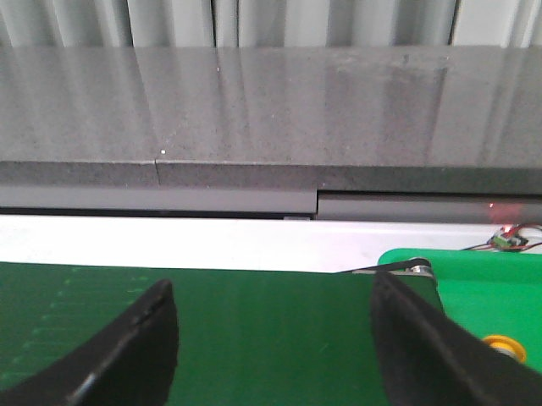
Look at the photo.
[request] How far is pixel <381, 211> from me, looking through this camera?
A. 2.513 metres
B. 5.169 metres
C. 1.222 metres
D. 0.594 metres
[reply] D. 0.594 metres
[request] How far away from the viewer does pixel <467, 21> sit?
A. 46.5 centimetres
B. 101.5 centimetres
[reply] B. 101.5 centimetres
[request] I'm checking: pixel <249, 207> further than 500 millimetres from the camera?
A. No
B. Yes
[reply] B. Yes
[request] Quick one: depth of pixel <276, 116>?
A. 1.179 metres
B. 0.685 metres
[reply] B. 0.685 metres
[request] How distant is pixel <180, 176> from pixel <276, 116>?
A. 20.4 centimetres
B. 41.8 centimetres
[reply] A. 20.4 centimetres
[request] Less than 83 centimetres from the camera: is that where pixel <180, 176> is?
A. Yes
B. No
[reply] A. Yes
